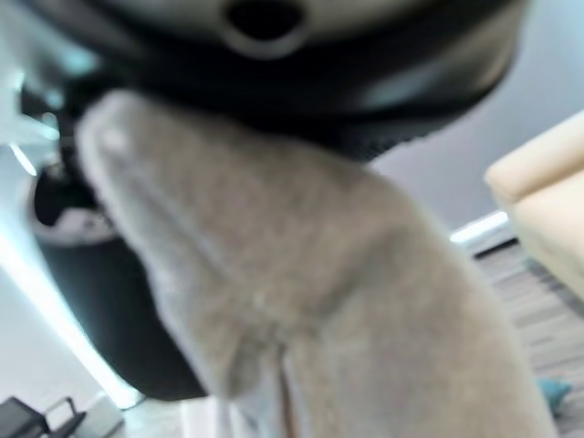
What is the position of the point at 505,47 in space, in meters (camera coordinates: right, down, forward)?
(0.044, -0.037, 0.055)

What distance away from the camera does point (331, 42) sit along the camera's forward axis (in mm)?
49

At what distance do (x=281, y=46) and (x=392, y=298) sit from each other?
5.9 centimetres

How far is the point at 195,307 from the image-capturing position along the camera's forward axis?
63 millimetres

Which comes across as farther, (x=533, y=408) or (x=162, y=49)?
(x=533, y=408)

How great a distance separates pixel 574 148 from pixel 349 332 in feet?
4.191

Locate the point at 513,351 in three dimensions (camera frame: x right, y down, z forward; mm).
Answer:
(55, 30, 68)

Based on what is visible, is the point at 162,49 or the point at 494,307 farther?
the point at 494,307

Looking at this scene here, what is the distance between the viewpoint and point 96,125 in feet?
0.168

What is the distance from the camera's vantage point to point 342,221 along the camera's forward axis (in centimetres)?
6.1

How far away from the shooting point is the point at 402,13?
45 mm

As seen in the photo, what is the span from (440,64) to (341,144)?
0.023m

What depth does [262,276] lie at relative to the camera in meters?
0.060

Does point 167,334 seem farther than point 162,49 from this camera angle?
Yes

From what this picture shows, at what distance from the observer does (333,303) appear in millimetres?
65

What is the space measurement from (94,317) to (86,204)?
28mm

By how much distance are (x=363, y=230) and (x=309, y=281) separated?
0.055 feet

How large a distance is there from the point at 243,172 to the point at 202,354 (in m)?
0.045

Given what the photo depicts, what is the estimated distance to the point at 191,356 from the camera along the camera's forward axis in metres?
0.069

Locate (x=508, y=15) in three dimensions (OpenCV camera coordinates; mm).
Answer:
(40, -39, 49)

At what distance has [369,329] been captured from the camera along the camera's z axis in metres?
0.067
